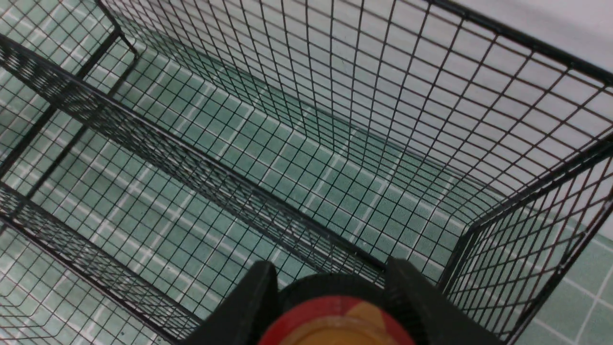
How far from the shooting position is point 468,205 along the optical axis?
38.4 centimetres

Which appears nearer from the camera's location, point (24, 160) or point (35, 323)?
point (35, 323)

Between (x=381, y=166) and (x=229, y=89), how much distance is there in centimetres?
17.3

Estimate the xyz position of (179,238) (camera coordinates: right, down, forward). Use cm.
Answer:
(-12.2, 5.3, 39.2)

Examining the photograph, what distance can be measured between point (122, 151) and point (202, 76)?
0.109 m

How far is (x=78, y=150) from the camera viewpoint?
1.421 ft

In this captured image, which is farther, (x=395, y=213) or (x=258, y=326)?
(x=395, y=213)

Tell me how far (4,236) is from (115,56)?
0.210 metres

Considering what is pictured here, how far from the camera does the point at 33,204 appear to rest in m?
0.389

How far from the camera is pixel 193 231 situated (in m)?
0.392

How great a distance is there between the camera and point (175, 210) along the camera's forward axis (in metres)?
0.400

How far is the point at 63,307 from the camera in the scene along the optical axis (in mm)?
385

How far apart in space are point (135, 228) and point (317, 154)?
181 millimetres

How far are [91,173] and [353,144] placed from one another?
254 mm

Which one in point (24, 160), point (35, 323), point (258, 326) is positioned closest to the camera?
point (258, 326)

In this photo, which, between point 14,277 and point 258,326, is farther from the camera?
point 14,277

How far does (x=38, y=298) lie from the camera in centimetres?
39.0

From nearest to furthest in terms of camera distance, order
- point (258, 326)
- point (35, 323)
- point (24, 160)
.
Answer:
point (258, 326)
point (35, 323)
point (24, 160)

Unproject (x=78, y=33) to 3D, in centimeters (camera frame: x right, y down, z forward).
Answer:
(-26.2, -16.2, 48.1)

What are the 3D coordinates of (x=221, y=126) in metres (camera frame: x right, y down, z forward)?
(-0.093, -0.054, 0.429)

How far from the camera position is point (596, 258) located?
364 mm

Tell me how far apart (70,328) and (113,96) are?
22.7cm

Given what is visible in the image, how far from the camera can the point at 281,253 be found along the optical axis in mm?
382
